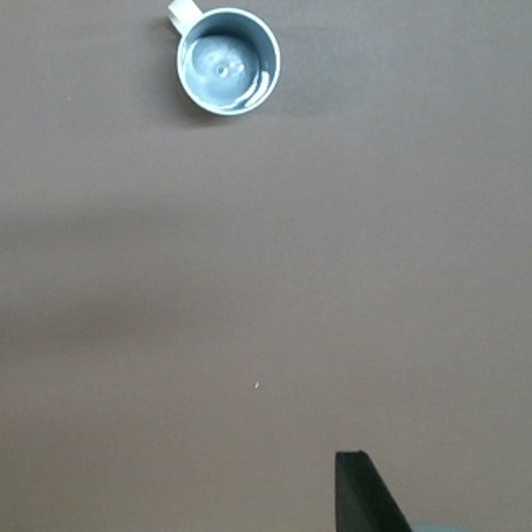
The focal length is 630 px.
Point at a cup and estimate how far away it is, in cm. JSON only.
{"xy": [228, 54], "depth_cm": 57.4}
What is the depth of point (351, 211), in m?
0.613
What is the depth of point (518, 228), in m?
0.619
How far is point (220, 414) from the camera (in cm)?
65.0
